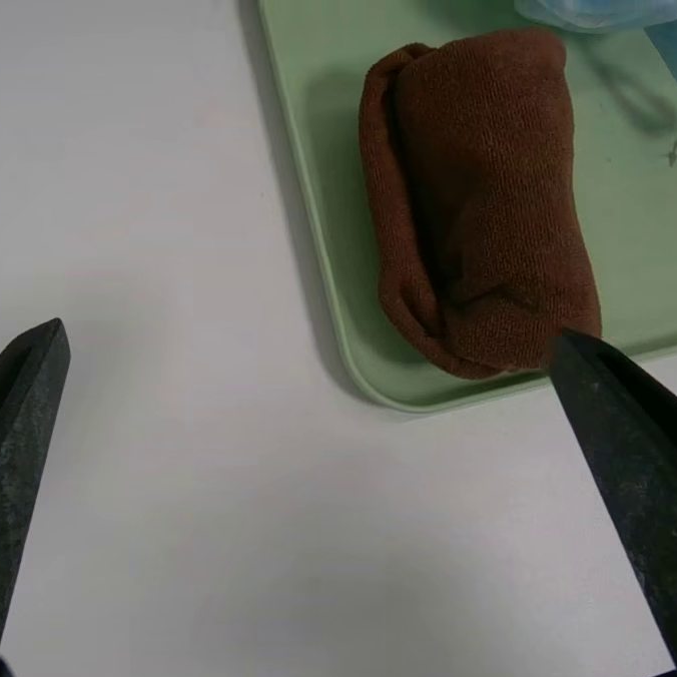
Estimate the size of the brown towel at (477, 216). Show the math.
True size ≈ 12.2 cm
Edges: (454, 42), (498, 371)
Size in the image = sqrt((498 - 454)^2 + (371 - 42)^2) = 332 px
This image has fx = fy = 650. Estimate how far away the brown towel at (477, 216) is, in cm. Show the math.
Distance from the camera = focal length * true size / size in the image = 650 * 12.2 / 332 = 23.9 cm
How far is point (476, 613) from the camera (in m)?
0.28
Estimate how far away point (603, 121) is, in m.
0.31
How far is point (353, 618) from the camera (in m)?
0.27
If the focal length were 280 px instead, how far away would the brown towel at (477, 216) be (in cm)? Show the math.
Distance from the camera = focal length * true size / size in the image = 280 * 12.2 / 332 = 10.3 cm
